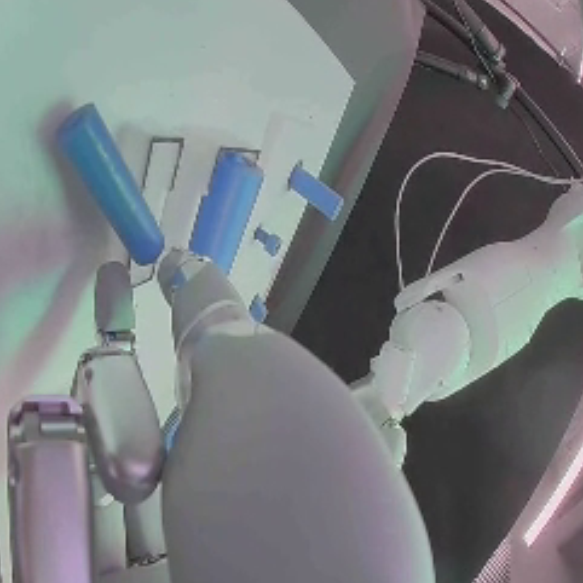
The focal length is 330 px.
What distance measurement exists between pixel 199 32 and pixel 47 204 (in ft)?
0.267

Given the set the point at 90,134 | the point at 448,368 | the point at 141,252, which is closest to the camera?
the point at 90,134

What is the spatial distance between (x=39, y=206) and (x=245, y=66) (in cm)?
11.4

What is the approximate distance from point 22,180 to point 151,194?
5.1 cm

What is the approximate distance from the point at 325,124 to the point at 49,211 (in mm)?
254

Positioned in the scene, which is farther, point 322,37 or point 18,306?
point 322,37

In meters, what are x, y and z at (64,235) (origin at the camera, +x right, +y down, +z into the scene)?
(-0.077, -0.019, 0.096)

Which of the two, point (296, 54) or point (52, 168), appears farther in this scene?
point (296, 54)

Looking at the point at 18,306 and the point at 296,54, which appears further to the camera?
the point at 296,54

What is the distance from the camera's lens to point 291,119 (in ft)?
0.743

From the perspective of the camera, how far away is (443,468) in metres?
0.911

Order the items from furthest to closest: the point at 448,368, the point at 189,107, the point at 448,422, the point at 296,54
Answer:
1. the point at 448,422
2. the point at 448,368
3. the point at 296,54
4. the point at 189,107

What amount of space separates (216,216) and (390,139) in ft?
2.153

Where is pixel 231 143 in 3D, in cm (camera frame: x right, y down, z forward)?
(-2.9, -6.4, 17.0)

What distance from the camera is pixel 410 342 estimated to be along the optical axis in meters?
0.366

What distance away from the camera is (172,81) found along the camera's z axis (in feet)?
0.379

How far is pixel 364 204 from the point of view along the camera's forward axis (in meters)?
0.739

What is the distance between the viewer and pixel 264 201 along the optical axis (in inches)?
9.49

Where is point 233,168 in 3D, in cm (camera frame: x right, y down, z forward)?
(-2.3, -4.4, 14.1)

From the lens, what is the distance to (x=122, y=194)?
93mm

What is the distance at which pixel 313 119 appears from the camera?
0.862ft

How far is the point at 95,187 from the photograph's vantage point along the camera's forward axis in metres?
0.087

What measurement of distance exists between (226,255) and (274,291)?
0.272 m
